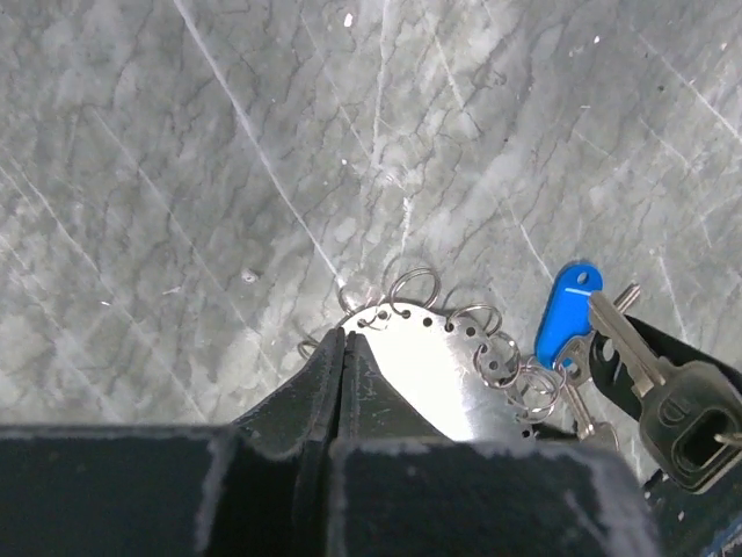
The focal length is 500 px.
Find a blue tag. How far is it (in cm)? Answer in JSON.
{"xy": [581, 279], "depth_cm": 21.6}
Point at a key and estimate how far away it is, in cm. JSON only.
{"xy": [697, 406], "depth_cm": 10.2}
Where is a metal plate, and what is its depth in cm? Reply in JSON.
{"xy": [423, 353], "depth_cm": 21.4}
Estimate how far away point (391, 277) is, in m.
0.202
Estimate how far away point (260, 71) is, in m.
0.174
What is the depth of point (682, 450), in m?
0.105
